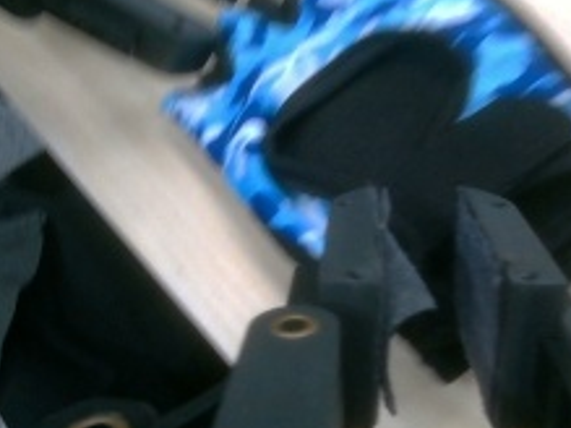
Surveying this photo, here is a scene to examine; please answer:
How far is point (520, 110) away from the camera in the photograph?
11.5cm

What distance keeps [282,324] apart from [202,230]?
0.103 meters

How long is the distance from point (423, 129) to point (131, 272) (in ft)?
0.647

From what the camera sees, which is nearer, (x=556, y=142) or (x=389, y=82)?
(x=556, y=142)

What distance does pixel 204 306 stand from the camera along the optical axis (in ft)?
0.519

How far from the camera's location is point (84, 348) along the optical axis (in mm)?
278

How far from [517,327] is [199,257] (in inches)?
4.34

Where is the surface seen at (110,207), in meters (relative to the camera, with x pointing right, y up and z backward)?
(-0.053, 0.002, -0.184)

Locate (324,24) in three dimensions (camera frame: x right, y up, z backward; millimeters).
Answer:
(11, 53, -157)

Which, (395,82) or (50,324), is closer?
(395,82)

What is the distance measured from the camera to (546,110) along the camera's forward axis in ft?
0.391

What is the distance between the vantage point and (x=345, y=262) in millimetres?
75

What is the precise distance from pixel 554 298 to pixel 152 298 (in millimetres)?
236

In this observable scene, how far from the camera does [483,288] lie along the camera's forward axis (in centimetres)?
7.7

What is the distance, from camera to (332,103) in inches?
5.65

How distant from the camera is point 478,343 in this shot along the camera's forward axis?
0.079 meters

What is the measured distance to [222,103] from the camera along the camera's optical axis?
158 mm

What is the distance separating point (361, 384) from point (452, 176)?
5.2 centimetres

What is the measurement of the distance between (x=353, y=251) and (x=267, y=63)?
3.68 inches

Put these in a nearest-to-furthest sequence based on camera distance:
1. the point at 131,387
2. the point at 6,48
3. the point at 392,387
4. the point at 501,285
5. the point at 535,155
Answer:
the point at 501,285
the point at 535,155
the point at 392,387
the point at 6,48
the point at 131,387

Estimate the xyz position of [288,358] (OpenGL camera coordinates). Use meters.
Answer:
(0.001, -0.016, -0.063)

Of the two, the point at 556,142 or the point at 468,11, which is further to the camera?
the point at 468,11

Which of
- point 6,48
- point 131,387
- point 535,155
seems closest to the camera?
point 535,155
